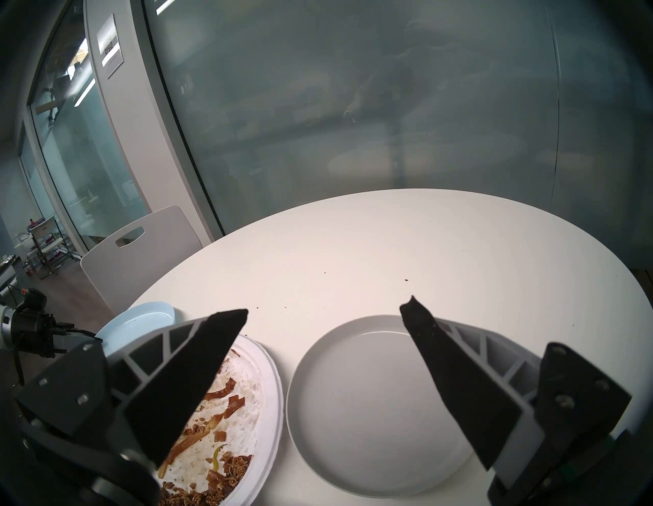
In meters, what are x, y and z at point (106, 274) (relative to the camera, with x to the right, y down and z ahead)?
(-0.760, 0.095, 0.769)

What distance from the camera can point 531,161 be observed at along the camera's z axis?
60.5cm

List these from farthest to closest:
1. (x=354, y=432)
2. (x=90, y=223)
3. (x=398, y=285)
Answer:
(x=90, y=223) > (x=398, y=285) > (x=354, y=432)

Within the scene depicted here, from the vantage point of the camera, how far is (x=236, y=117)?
35.41 inches

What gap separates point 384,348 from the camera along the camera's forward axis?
0.28 metres

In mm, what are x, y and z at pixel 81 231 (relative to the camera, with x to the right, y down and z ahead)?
(-3495, -226, 3016)

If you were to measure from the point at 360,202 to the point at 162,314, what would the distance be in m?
0.53

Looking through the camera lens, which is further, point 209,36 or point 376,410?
point 209,36

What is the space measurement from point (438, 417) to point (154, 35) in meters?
1.46

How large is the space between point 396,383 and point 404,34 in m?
0.80

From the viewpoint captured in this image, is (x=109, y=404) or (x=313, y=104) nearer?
(x=109, y=404)

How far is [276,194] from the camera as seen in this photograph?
40.78 inches

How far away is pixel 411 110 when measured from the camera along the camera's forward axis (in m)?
0.68

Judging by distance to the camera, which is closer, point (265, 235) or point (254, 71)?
point (265, 235)

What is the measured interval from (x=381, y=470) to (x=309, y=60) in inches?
36.62

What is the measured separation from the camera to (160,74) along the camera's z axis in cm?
89.6

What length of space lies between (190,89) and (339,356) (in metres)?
1.12

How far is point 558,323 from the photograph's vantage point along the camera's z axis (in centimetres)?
23.6

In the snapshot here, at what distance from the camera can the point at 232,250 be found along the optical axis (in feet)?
1.96

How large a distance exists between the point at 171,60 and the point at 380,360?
1260mm

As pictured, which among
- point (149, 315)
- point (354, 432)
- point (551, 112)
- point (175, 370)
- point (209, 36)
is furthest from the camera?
point (209, 36)

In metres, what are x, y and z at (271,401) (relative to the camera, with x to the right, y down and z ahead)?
(-0.053, 0.161, 0.245)

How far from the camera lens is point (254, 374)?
0.937 feet
